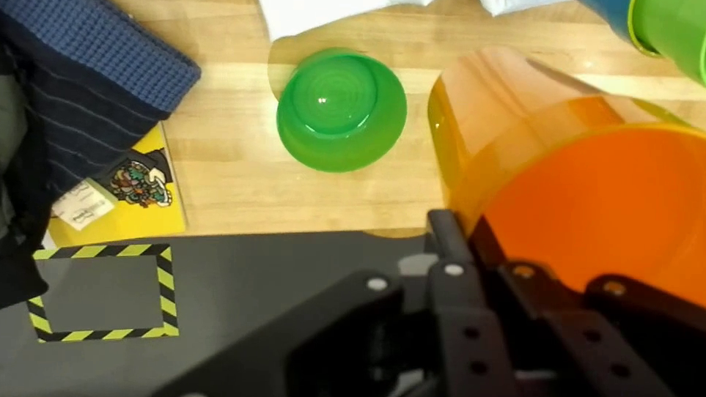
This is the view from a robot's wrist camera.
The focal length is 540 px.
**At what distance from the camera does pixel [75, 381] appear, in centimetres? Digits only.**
207

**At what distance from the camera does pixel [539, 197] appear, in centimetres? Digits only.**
22

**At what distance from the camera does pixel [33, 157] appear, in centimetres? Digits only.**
45

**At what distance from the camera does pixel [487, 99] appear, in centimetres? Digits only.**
19

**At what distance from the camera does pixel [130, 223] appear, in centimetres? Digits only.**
54

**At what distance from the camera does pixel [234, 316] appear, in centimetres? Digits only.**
202

